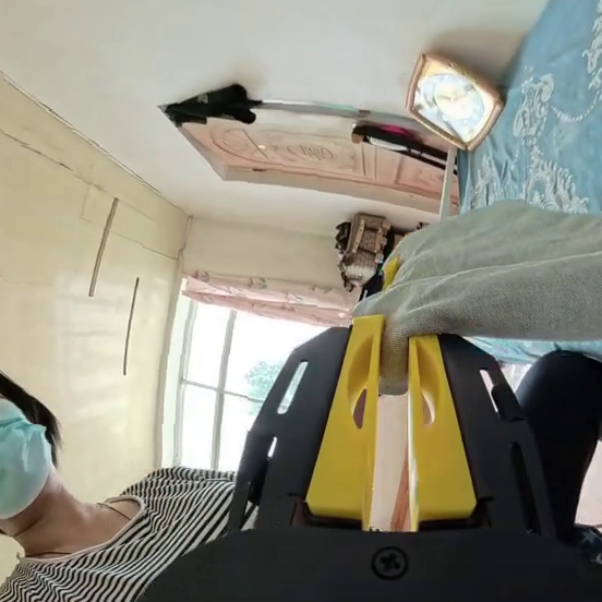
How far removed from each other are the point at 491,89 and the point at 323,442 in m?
1.328

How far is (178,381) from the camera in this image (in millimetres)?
4060

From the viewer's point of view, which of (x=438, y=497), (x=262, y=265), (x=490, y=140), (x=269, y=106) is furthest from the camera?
(x=262, y=265)

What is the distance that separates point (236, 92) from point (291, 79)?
34.1 cm

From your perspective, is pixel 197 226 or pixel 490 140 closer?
pixel 490 140

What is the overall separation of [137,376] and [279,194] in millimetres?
2540

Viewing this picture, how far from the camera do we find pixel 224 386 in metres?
4.169

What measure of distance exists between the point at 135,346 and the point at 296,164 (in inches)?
100.65

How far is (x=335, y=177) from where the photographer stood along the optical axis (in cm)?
244.5

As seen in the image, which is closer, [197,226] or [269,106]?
[269,106]

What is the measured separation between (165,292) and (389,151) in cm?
302.2

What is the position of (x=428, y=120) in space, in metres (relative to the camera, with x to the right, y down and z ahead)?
(0.554, -0.892, 1.249)

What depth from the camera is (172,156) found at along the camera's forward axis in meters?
2.356

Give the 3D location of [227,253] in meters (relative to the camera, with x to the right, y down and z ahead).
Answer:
(-0.954, -0.603, 3.930)

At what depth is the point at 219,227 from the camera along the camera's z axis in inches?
154.90

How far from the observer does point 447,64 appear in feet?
2.841

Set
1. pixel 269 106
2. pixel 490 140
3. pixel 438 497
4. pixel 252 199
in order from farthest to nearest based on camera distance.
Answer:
1. pixel 252 199
2. pixel 269 106
3. pixel 490 140
4. pixel 438 497

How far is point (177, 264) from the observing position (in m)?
3.821

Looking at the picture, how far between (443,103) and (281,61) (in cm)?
75.6

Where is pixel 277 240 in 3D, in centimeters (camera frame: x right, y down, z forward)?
(-31.0, -75.4, 385.6)

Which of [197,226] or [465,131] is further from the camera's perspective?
[197,226]

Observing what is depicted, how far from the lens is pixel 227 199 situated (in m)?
3.152

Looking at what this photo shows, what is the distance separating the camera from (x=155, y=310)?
3545 millimetres
